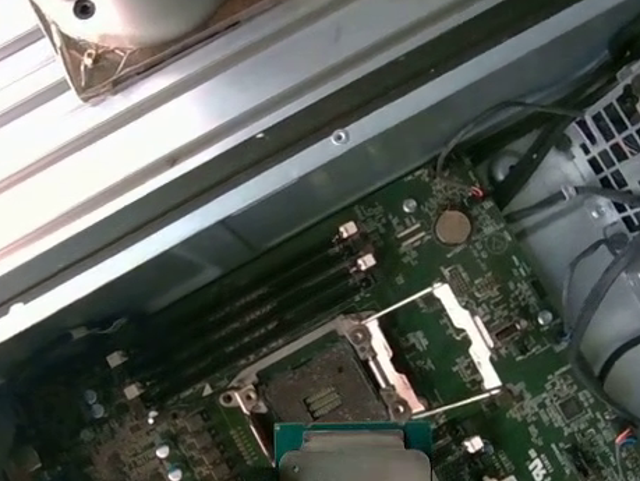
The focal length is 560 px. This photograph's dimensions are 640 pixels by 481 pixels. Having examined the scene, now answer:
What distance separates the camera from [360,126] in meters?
0.178

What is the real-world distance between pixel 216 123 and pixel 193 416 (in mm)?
181

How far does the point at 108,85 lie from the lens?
35.6 centimetres

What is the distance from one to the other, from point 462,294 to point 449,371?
1.75 inches

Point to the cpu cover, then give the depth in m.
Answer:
(449, 345), 0.313 m

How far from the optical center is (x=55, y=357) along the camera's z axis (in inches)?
11.39

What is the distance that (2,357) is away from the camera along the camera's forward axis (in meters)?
0.240

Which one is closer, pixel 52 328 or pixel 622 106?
pixel 52 328

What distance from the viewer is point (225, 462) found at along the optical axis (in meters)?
0.303

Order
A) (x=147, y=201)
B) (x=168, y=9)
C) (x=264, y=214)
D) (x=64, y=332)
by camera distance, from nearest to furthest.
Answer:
(x=147, y=201) → (x=264, y=214) → (x=64, y=332) → (x=168, y=9)

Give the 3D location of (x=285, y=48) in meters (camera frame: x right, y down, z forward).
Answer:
(-0.022, -0.123, 0.363)

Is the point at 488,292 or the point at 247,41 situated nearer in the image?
the point at 488,292

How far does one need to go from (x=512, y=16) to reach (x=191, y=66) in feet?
0.778

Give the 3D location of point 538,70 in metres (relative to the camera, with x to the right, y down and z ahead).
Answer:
(0.105, -0.081, 0.270)

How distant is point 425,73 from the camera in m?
0.180

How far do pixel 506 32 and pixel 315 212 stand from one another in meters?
0.148

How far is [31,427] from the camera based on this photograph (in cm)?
30.9

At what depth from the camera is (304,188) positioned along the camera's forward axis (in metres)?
0.245
